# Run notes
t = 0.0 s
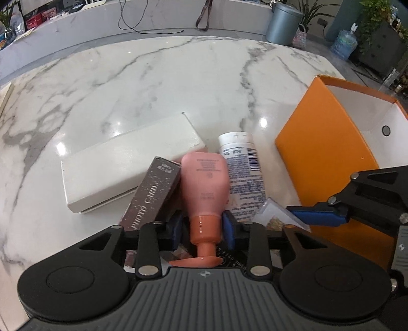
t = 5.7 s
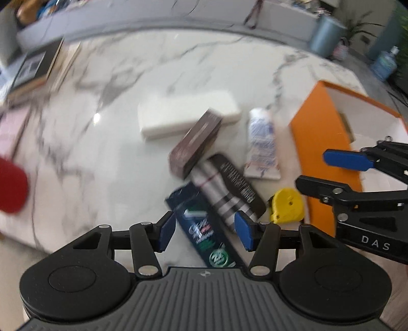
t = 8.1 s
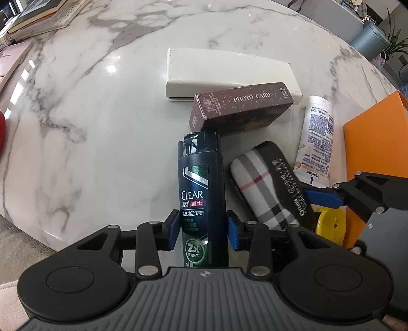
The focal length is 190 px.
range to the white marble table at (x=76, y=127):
7 inches
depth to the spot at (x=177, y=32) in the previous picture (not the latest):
17 inches
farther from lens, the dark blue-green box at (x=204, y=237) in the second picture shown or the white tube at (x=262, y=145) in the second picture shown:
the white tube
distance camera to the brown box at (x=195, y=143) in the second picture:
9 inches
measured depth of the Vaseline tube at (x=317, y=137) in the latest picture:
8 inches
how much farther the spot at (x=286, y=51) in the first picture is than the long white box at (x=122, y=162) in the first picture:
10 inches
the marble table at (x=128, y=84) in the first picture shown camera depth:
11 inches
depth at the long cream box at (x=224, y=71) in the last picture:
7 inches
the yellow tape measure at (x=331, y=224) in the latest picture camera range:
7 inches
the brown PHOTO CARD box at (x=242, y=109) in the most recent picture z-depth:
6 inches
